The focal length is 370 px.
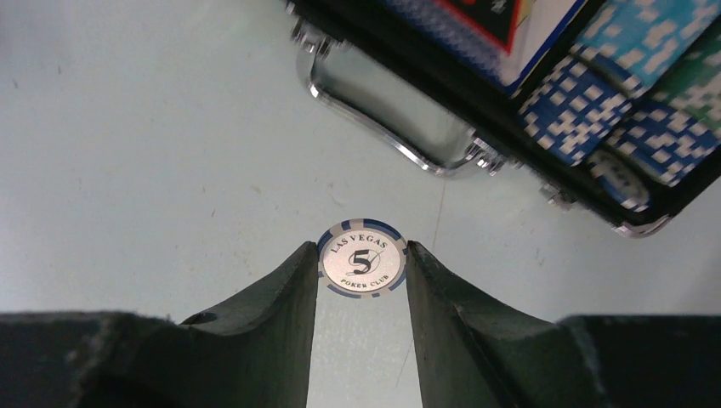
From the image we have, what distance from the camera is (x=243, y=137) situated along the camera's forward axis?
0.226 metres

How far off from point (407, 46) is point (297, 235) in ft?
0.467

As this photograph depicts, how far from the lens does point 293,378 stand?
0.088 meters

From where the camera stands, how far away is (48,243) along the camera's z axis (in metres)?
0.271

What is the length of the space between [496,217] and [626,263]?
3.60 inches

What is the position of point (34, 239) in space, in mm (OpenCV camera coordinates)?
(-246, 25, 271)

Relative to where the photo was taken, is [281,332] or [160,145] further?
[160,145]

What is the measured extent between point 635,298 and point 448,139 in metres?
0.170

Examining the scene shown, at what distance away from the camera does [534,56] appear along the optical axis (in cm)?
16.9

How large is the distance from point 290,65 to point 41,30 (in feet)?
0.489

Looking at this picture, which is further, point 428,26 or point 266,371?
point 428,26

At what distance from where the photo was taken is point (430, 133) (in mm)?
214

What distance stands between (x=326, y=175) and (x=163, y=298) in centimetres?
16.8

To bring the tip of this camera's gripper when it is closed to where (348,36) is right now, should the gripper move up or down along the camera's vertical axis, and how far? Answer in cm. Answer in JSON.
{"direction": "up", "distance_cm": 9.4}

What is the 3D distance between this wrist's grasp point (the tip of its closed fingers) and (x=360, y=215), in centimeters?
9.0

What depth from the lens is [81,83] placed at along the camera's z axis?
0.222 m

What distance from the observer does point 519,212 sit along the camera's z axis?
22.8 cm

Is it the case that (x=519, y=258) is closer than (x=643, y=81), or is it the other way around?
(x=643, y=81)

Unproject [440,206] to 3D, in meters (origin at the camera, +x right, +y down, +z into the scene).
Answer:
(0.049, 0.000, 0.231)

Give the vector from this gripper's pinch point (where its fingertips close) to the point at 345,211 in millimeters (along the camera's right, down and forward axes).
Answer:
(-11, -13, 89)

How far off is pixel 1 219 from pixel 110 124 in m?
0.127

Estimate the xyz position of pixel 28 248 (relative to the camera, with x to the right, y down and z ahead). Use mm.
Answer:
(-254, 33, 275)

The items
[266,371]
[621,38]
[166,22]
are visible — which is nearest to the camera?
[266,371]

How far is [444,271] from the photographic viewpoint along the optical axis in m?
0.107

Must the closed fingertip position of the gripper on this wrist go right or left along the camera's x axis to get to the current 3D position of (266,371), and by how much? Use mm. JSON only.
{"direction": "left", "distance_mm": 17}

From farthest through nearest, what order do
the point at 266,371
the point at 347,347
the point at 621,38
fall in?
the point at 347,347 → the point at 621,38 → the point at 266,371

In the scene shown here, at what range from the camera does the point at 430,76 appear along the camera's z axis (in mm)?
167
